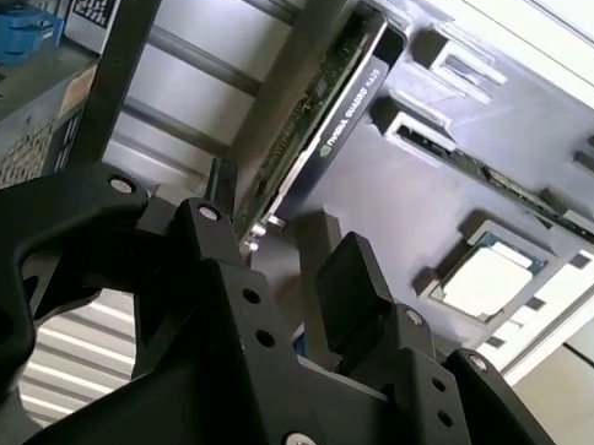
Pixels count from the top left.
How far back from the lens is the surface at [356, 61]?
Looks like 17.3 centimetres.

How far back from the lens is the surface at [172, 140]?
Looks like 26.3 centimetres.

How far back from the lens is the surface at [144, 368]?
Looks like 9.1 centimetres.

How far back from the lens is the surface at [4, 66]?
Looks like 12.1 centimetres.

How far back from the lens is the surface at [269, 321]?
Looks like 8.3 centimetres.

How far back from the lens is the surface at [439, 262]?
Looks like 30.3 centimetres.

